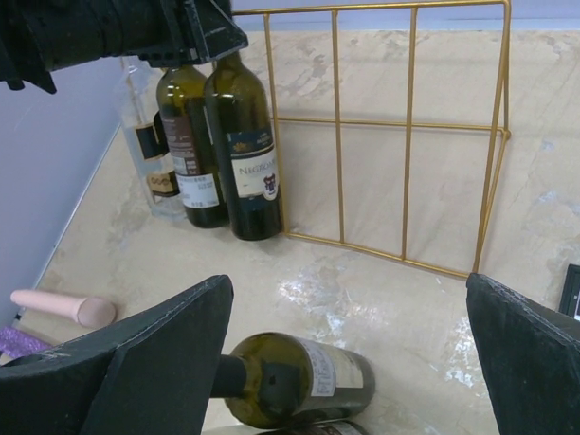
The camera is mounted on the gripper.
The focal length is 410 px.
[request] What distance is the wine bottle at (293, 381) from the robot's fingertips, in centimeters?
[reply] It measures 18.2 centimeters.
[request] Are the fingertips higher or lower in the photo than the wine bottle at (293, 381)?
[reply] In the photo, the fingertips appear higher than the wine bottle at (293, 381).
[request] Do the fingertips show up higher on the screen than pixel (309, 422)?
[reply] Yes.
